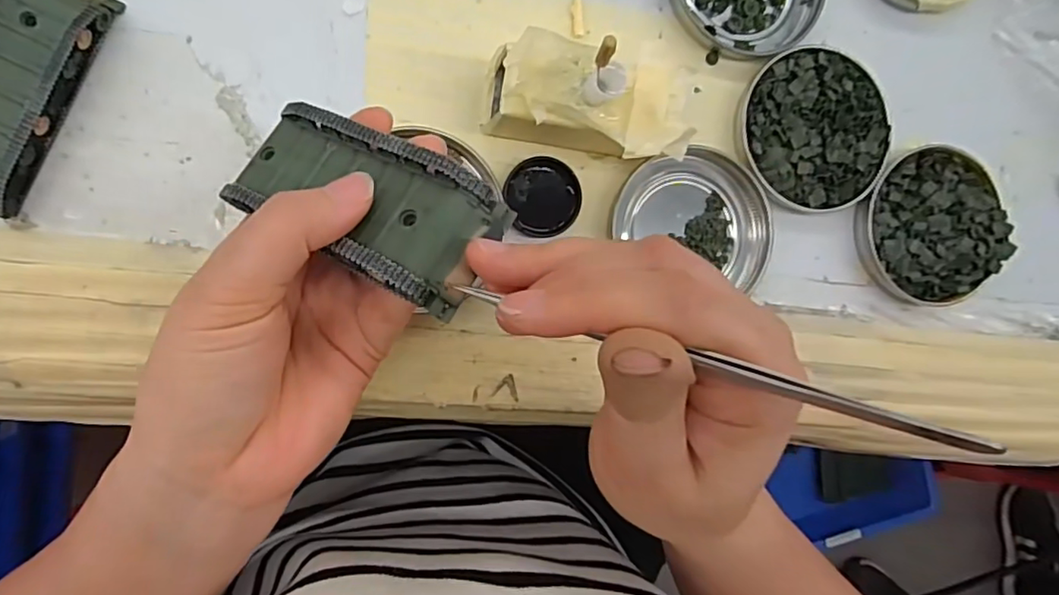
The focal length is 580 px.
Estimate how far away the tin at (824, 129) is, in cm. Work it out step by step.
Endpoints: (814, 46), (814, 212)
Real span ≈ 8.1 cm
Span in pixels = 212 - 46 = 166 px
Distance from the camera = focal length * real span / span in pixels = 580 * 8.1 / 166 = 28.3 cm
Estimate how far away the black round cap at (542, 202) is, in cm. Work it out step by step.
Endpoints: (542, 156), (542, 239)
Real span ≈ 3.8 cm
Span in pixels = 239 - 156 = 83 px
Distance from the camera = focal length * real span / span in pixels = 580 * 3.8 / 83 = 26.6 cm
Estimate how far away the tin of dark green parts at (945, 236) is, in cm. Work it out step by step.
Endpoints: (854, 229), (1013, 229)
Real span ≈ 8.0 cm
Span in pixels = 1013 - 854 = 159 px
Distance from the camera = focal length * real span / span in pixels = 580 * 8.0 / 159 = 29.2 cm
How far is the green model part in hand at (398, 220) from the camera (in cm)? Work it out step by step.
Endpoints: (253, 155), (472, 276)
Real span ≈ 8.4 cm
Span in pixels = sqrt((472 - 253)^2 + (276 - 155)^2) = 250 px
Distance from the camera = focal length * real span / span in pixels = 580 * 8.4 / 250 = 19.5 cm
